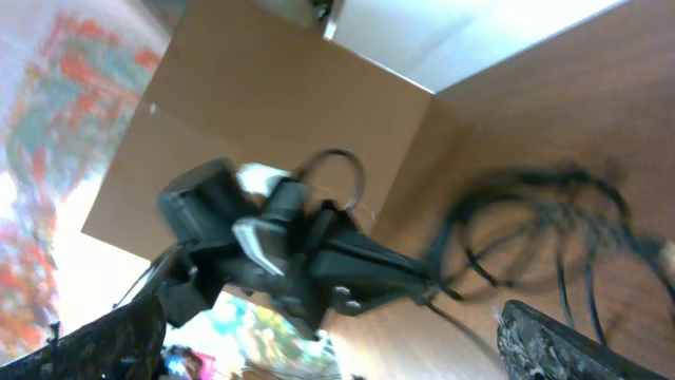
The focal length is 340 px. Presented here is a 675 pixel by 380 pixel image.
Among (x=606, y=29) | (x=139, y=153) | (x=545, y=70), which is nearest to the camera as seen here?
(x=606, y=29)

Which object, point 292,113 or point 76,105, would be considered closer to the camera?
point 292,113

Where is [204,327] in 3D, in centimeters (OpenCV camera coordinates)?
(-90.7, 95.9, 237.0)

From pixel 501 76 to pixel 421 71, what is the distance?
27.7 cm

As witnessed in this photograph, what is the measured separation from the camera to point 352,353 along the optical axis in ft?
2.655

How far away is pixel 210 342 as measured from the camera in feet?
7.785

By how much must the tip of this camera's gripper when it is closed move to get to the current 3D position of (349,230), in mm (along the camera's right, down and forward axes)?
(12, -3, 174)

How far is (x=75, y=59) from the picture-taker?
226.6cm

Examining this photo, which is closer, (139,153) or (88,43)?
(139,153)

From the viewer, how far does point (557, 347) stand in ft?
0.234

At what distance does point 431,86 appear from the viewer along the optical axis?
1.001m

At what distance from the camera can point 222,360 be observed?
237.8 cm

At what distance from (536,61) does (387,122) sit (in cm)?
47.8

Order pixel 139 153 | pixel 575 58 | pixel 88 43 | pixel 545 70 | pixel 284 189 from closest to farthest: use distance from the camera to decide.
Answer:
1. pixel 284 189
2. pixel 575 58
3. pixel 545 70
4. pixel 139 153
5. pixel 88 43

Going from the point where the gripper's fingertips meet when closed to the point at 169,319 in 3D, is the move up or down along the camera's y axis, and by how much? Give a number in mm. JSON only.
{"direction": "down", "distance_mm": 85}

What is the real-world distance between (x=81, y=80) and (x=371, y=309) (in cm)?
277.5

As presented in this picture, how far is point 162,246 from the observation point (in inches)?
38.11

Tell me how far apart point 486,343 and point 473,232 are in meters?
0.185

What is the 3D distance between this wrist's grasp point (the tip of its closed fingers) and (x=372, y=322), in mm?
741

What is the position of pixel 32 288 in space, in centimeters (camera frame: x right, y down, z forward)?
(-199.0, 65.0, 223.3)

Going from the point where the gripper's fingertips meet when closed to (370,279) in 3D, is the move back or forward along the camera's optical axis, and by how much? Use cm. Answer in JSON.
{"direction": "forward", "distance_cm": 14.5}

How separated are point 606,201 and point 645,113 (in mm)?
105

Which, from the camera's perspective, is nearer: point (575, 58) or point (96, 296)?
point (575, 58)

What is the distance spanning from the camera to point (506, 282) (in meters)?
0.454

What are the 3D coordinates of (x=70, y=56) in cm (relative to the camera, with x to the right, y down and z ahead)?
(-176.2, -88.9, 226.0)

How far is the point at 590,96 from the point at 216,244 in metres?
0.502

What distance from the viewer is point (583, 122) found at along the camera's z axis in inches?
17.54
